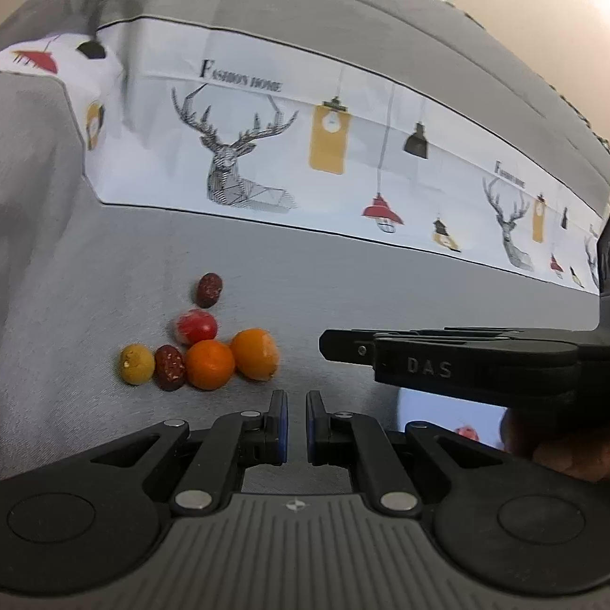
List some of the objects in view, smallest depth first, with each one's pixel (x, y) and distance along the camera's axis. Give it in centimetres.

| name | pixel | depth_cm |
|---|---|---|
| small yellow fruit | [137, 365] | 21.6 |
| brown dried date | [169, 372] | 22.9 |
| orange fruit | [209, 364] | 23.6 |
| small red fruit | [193, 326] | 25.5 |
| orange fruit | [256, 354] | 25.6 |
| brown dried date | [209, 288] | 29.6 |

